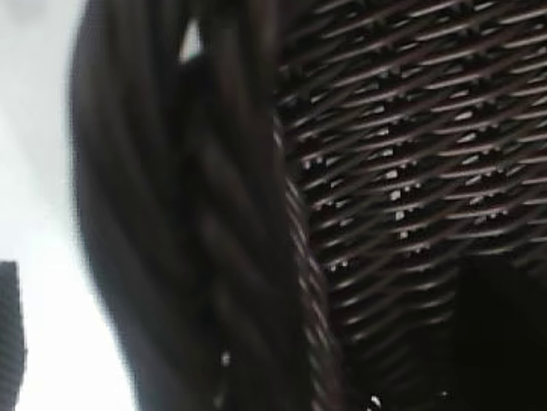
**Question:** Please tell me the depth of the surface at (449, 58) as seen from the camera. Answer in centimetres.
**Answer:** Roughly 20.0 centimetres

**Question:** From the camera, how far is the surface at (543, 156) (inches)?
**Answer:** Roughly 8.6 inches

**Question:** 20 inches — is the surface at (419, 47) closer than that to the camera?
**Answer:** Yep

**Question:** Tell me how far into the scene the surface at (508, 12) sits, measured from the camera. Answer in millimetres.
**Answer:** Roughly 198 millimetres

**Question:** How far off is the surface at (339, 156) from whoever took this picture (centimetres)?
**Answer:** Roughly 20.4 centimetres

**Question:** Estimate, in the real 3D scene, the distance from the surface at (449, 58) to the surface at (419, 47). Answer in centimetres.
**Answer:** Roughly 0.9 centimetres

